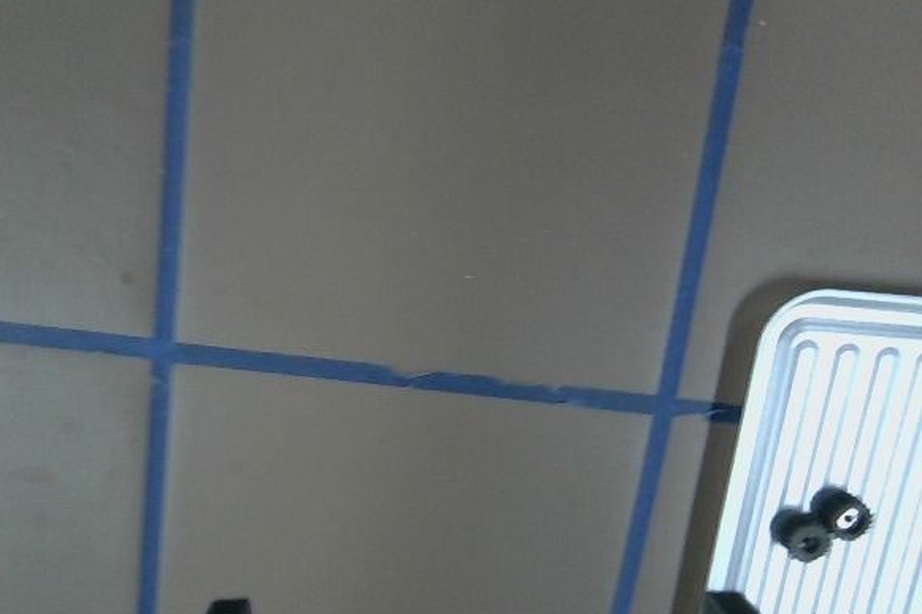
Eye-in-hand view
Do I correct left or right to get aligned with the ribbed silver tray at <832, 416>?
right
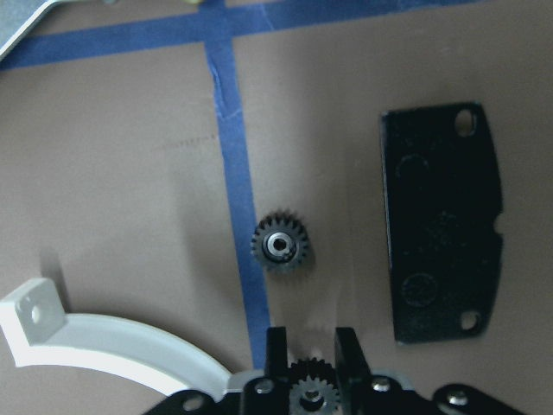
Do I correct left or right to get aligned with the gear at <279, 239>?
left
